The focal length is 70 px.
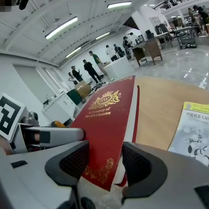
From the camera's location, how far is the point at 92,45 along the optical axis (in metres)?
4.16

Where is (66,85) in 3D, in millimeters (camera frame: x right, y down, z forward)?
(-2322, -1169, 4254)

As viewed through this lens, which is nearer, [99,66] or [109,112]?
[109,112]

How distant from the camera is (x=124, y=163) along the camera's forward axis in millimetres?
88

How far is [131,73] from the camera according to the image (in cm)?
249.3

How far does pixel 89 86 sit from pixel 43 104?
6.891 feet

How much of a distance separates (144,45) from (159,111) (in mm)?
2473

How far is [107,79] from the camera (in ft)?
11.44

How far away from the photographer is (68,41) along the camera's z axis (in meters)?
2.96

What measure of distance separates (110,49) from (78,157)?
4.95 meters

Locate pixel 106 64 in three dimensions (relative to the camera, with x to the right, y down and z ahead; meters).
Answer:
(0.126, -2.377, 4.100)

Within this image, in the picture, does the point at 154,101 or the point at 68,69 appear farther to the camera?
the point at 68,69

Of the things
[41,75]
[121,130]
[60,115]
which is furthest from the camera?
[41,75]

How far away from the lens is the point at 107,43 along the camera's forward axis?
4.21m

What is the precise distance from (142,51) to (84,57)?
3642mm

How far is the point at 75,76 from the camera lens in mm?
3817

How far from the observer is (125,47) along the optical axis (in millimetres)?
4009
